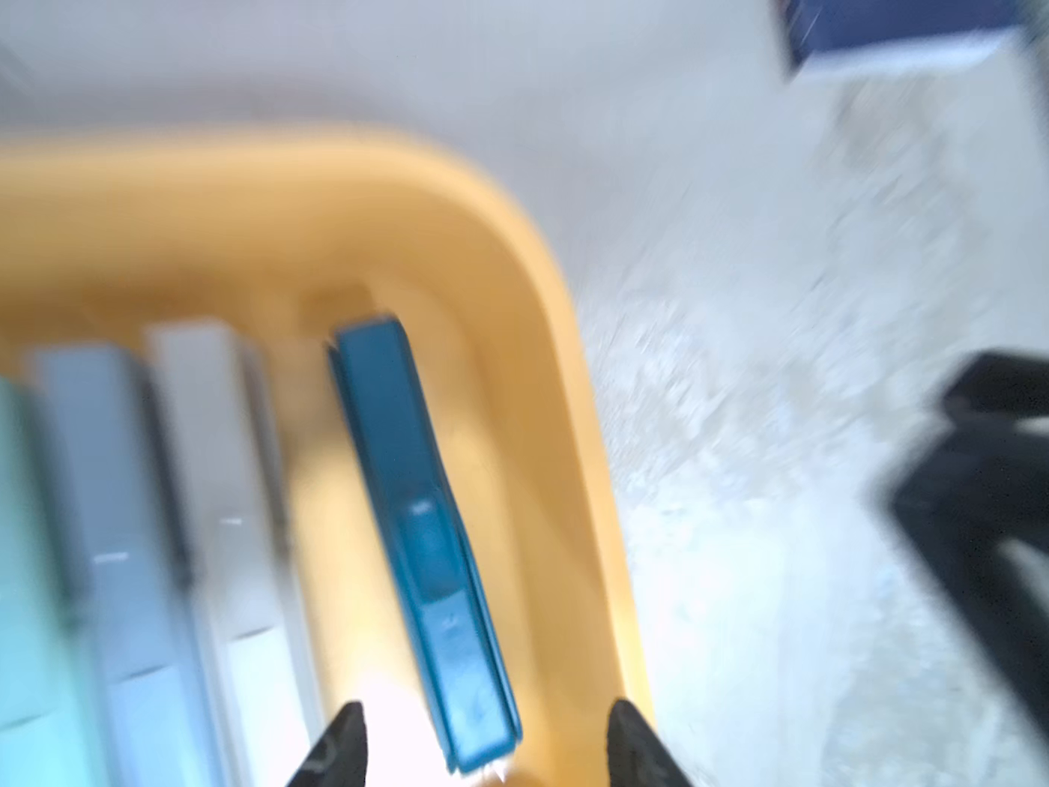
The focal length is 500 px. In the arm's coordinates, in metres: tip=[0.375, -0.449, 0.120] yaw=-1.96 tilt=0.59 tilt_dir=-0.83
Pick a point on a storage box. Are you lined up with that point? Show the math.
Storage box: at (534, 312)
Going straight down, the gripper lands at: (440, 621)
Gap right in the image ≈ 0.020 m
Gap up in the image ≈ 0.085 m
Image right, in the arm's axes = (cos(yaw), sin(yaw)) = (cos(-1.96), sin(-1.96)) = (-0.379, -0.925)
Image up, in the arm's axes = (-sin(yaw), cos(yaw)) = (0.925, -0.379)
Move = gap right × image right + gap up × image up = 0.020 × (-0.379, -0.925) + 0.085 × (0.925, -0.379) = (0.071, -0.051) m
New position = tip + move = (0.375, -0.449) + (0.071, -0.051) = (0.446, -0.500) m
Length of the move = √(0.071² + (-0.051)²) = 0.087 m
Lined up (within 0.02 m)? 0.087 ≥ 0.02, so no
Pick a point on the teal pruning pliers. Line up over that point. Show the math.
Teal pruning pliers: at (418, 537)
Going straight down, the gripper lands at: (440, 621)
Gap right in the image ≈ -0.008 m
Gap up in the image ≈ 0.025 m
Image right, in the arm's axes = (cos(yaw), sin(yaw)) = (cos(-1.96), sin(-1.96)) = (-0.379, -0.925)
Image up, in the arm's axes = (-sin(yaw), cos(yaw)) = (0.925, -0.379)
Move = gap right × image right + gap up × image up = -0.008 × (-0.379, -0.925) + 0.025 × (0.925, -0.379) = (0.026, -0.002) m
New position = tip + move = (0.375, -0.449) + (0.026, -0.002) = (0.401, -0.451) m
Length of the move = √(0.026² + (-0.002)²) = 0.026 m
Lined up already (within 0.02 m)? 0.026 ≥ 0.02, so no
